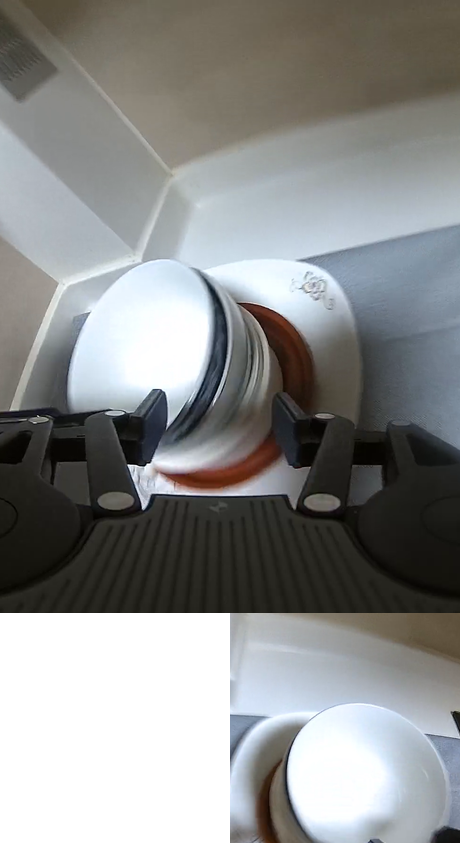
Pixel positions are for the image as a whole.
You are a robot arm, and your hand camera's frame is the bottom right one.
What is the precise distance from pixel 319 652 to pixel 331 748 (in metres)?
0.275

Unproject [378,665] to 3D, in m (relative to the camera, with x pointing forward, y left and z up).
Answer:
(0.457, -0.057, 0.103)

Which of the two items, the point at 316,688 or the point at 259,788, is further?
the point at 316,688

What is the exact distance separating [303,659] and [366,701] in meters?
0.109

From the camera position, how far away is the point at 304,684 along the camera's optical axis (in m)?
0.374

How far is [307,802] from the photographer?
163 millimetres

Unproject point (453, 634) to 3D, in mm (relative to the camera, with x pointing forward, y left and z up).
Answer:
(440, -187, 162)

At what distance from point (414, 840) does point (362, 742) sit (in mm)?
75

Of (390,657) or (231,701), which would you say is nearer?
(231,701)

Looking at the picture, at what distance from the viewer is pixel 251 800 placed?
0.739ft

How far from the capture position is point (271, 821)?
0.226 meters

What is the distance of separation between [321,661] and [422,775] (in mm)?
271

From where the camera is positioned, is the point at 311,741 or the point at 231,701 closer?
the point at 311,741

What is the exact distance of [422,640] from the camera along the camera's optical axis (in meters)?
0.446

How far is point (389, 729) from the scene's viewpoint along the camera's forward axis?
0.202m

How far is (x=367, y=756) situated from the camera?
0.190m

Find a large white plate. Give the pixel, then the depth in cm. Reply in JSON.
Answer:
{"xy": [250, 764], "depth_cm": 23.8}

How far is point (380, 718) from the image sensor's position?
203 millimetres
